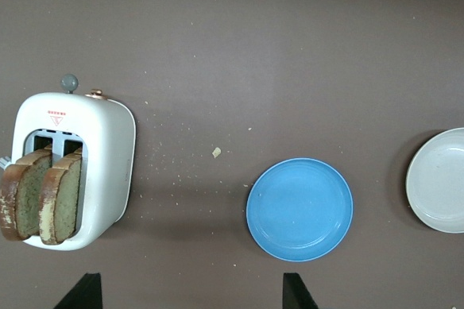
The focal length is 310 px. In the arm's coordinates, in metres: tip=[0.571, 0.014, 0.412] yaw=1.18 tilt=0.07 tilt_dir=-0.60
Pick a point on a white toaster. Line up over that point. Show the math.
White toaster: at (69, 121)
Going straight down, the gripper lands at: (210, 162)
Gap right in the picture ≈ -0.184 m
Gap up in the picture ≈ 0.082 m
Picture right, in the arm's axes = (cos(yaw), sin(yaw)) = (cos(1.18), sin(1.18)) = (0.381, 0.925)
Picture up, in the arm's axes = (-sin(yaw), cos(yaw)) = (-0.925, 0.381)
Move = gap right * picture right + gap up * picture up = -0.184 * (0.381, 0.925) + 0.082 * (-0.925, 0.381) = (-0.146, -0.139) m
Target = tip + move = (0.571, 0.014) + (-0.146, -0.139) = (0.425, -0.125) m
Distance to move = sqrt((-0.146)^2 + (-0.139)^2) = 0.202 m
Lined up before moving (within 0.02 m)? 0.202 >= 0.02, so no
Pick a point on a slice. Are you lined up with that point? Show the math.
Slice: at (23, 175)
Going straight down, the gripper lands at: (210, 162)
Gap right in the picture ≈ -0.216 m
Gap up in the picture ≈ 0.020 m (measured parallel to the ground, though from here the point appears below the landing spot)
Picture right, in the arm's axes = (cos(yaw), sin(yaw)) = (cos(1.18), sin(1.18)) = (0.381, 0.925)
Picture up, in the arm's axes = (-sin(yaw), cos(yaw)) = (-0.925, 0.381)
Move = gap right * picture right + gap up * picture up = -0.216 * (0.381, 0.925) + 0.020 * (-0.925, 0.381) = (-0.101, -0.192) m
Target = tip + move = (0.571, 0.014) + (-0.101, -0.192) = (0.470, -0.178) m
Distance to move = sqrt((-0.101)^2 + (-0.192)^2) = 0.217 m
Lined up (within 0.02 m)? 0.217 >= 0.02, so no
